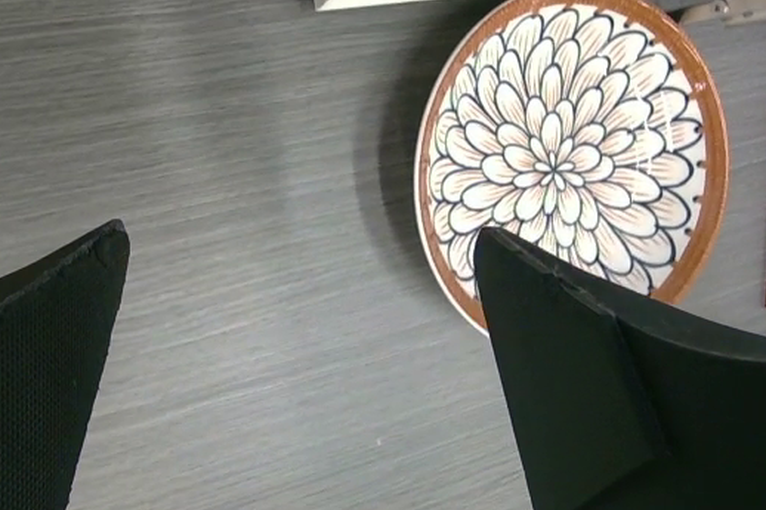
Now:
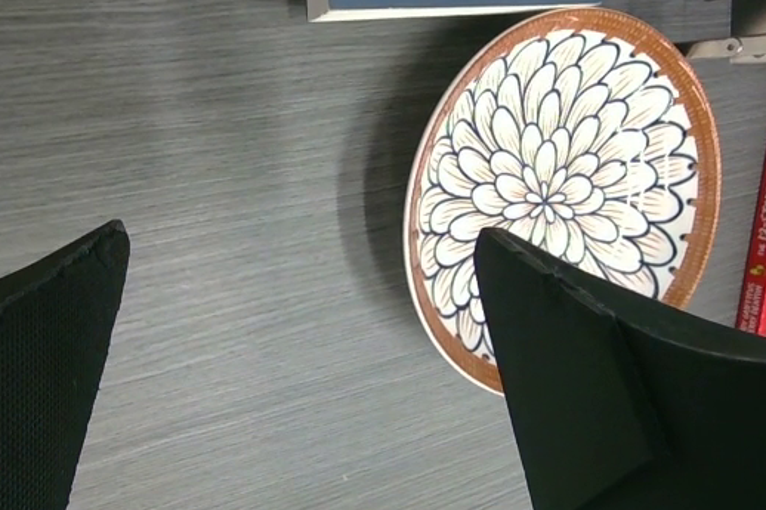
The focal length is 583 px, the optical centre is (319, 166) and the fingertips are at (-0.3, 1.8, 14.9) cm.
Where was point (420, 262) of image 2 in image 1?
[435, 228]
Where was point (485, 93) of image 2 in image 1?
[486, 69]
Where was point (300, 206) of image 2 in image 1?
[321, 181]
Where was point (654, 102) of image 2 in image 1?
[653, 70]
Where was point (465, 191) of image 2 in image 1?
[474, 162]
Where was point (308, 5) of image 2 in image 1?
out of view
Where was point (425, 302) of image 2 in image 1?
[443, 266]
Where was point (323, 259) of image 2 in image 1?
[344, 230]
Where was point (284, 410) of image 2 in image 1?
[317, 374]
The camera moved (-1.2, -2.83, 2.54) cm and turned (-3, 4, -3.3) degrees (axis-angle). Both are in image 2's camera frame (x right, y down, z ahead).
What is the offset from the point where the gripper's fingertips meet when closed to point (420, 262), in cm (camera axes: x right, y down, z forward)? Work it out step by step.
Same point in image 1: (435, 228)
Lens distortion: small
With the camera's turn undone = (435, 228) rotated by (3, -4, 3.3) degrees = (390, 202)
Shift in y = 202 - 262 = -60 px
Pixels from centre = 202 - 166 = 36 px
Depth = (focal length * move down - pixels from centre * move ahead) / shift = (583 * (-2.83) - 36 * 2.54) / (-60) = (-1649.89 - 91.44) / (-60) = -1741.33 / (-60) = 29.0 cm
Right of the camera = (x - centre x) * depth / focal length = (420 - 319) * 29.0 / 583 = 5.0 cm
Down from the camera = (y - centre y) * depth / focal length = (262 - 166) * 29.0 / 583 = 4.8 cm
From the fingertips = (right, down, depth) - fingertips = (5.0, 4.8, 29.0) - (-0.3, 1.8, 14.9) = (5.3, 3.0, 14.1) cm
Is that point where the fingertips would close? no
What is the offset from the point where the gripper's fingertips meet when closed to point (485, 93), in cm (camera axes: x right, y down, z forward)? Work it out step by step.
Same point in image 1: (486, 69)
Lens distortion: small
With the camera's turn undone = (486, 69) rotated by (3, -4, 3.3) degrees = (450, 48)
Shift in y = 48 - 93 = -45 px
Pixels from centre = 48 - 166 = -118 px
Depth = (focal length * move down - pixels from centre * move ahead) / shift = (583 * (-2.83) - (-118) * 2.54) / (-45) = (-1649.89 - (-299.72)) / (-45) = -1350.17 / (-45) = 30.0 cm
Right of the camera = (x - centre x) * depth / focal length = (485 - 319) * 30.0 / 583 = 8.5 cm
Down from the camera = (y - centre y) * depth / focal length = (93 - 166) * 30.0 / 583 = -3.8 cm
From the fingertips = (right, down, depth) - fingertips = (8.5, -3.8, 30.0) - (-0.3, 1.8, 14.9) = (8.8, -5.6, 15.1) cm
Is that point where the fingertips would close? no
